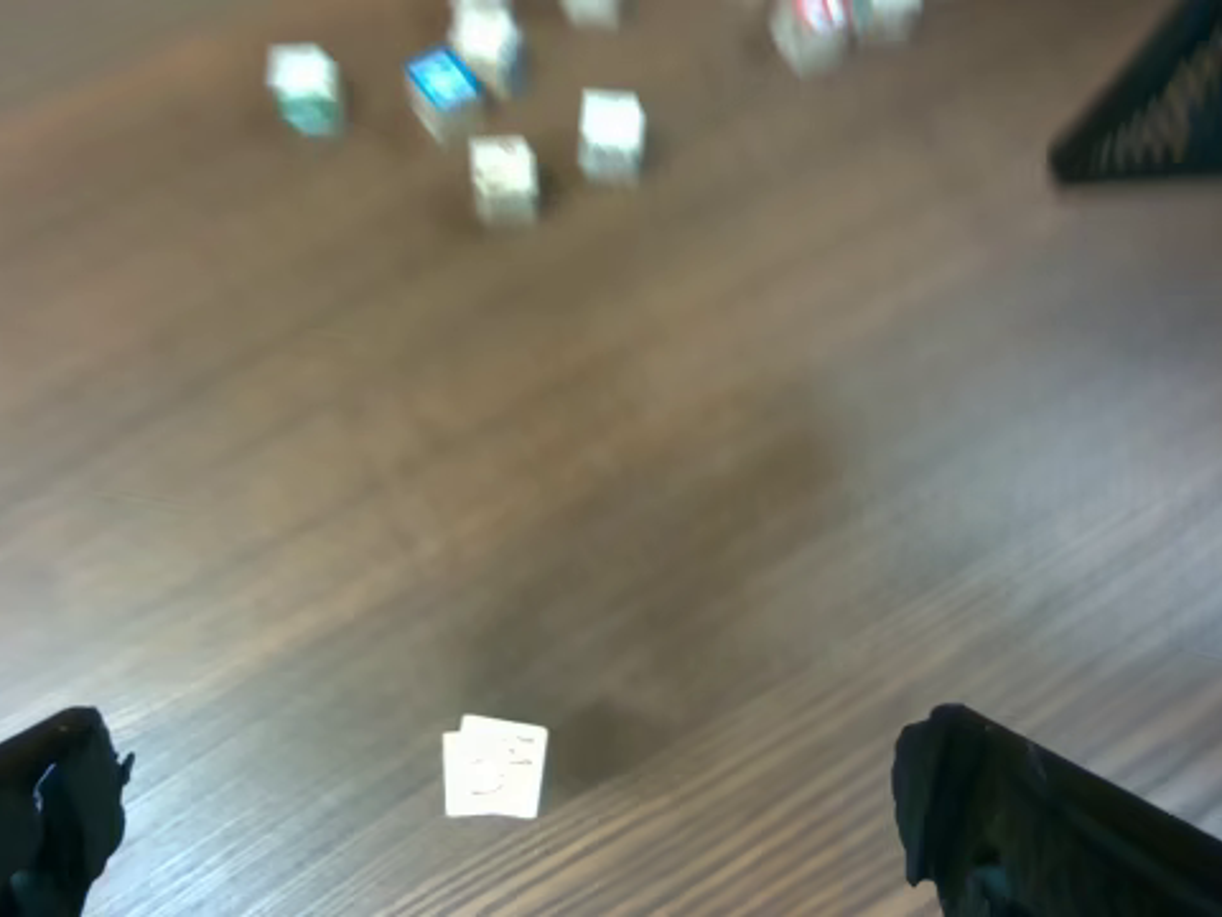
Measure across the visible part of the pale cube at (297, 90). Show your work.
True span ≈ 3.8 cm
Edge pixels: (271, 90), (339, 90)
Apparent span = 339 − 271 = 68 px
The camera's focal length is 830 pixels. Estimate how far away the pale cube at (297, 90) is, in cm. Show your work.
Depth = focal length × true span / apparent span = 830 × 3.8 / 68 = 46.4 cm
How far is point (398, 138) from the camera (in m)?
0.484
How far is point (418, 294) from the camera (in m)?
0.449
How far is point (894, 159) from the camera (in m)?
0.475
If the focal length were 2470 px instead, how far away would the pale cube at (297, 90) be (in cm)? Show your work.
Depth = focal length × true span / apparent span = 2470 × 3.8 / 68 = 138.0 cm
